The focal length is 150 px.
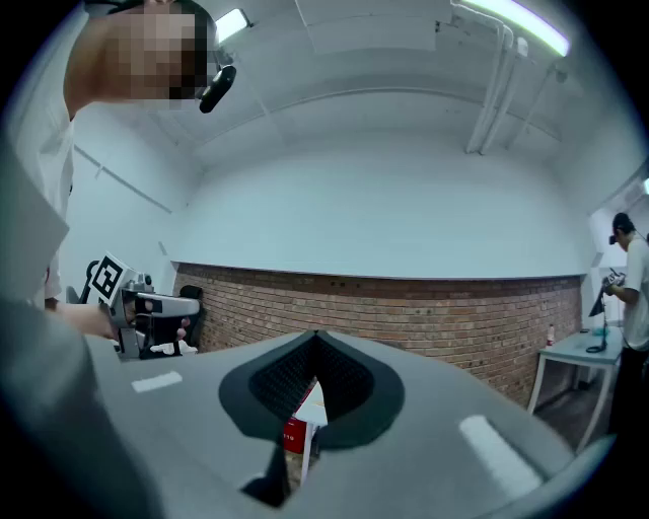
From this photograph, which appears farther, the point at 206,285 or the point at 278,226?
the point at 206,285

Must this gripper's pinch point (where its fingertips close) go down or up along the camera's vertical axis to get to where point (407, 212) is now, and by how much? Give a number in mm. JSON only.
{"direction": "up", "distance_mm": 382}

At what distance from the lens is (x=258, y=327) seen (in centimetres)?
121.1

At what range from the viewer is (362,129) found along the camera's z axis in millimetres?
1480

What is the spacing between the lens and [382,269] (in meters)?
0.98

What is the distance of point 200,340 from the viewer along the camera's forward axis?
1.32 m

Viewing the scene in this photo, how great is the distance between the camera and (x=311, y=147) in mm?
1580

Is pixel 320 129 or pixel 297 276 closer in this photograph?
pixel 297 276

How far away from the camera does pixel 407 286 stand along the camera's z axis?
3.388 ft

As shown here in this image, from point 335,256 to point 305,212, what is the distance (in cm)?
48.8

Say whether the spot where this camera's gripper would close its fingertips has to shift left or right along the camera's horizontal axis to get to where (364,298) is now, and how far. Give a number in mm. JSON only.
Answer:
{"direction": "right", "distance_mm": 326}

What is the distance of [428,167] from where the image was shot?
1.13 m

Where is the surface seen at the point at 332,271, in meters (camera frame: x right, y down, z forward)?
(0.075, 0.112, 1.071)

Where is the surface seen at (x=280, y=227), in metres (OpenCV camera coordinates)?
(-0.361, -0.244, 1.307)

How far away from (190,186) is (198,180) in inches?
7.66

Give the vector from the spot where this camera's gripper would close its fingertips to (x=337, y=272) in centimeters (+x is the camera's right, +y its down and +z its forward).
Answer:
(11.7, 6.5, 95.3)

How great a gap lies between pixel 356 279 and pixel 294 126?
6.220 ft

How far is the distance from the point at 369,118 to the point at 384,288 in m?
1.82

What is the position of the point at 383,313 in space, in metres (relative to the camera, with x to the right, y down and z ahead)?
(0.449, 0.422, 1.017)

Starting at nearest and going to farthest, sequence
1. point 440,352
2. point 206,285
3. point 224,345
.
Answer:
point 440,352, point 224,345, point 206,285

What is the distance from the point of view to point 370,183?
1220mm

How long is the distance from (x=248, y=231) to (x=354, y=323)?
1.24 m

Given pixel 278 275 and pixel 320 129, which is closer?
pixel 278 275

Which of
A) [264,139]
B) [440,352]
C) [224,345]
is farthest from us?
[264,139]

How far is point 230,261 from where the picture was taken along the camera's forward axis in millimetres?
1347

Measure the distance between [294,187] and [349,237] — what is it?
783mm

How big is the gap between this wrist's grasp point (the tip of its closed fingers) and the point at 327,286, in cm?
110.0
